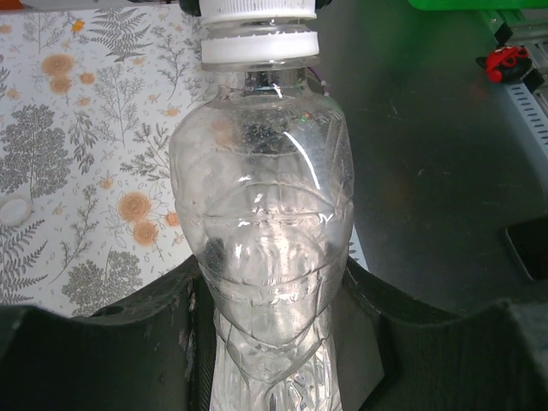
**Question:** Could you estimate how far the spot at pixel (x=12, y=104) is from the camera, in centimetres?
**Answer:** around 48.4 centimetres

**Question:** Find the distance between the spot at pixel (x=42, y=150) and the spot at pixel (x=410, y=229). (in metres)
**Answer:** around 0.515 metres

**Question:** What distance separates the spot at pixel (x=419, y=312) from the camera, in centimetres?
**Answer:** around 7.3 centimetres

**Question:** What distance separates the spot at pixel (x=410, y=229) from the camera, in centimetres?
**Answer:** around 45.1 centimetres

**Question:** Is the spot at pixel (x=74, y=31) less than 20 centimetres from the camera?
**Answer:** nope

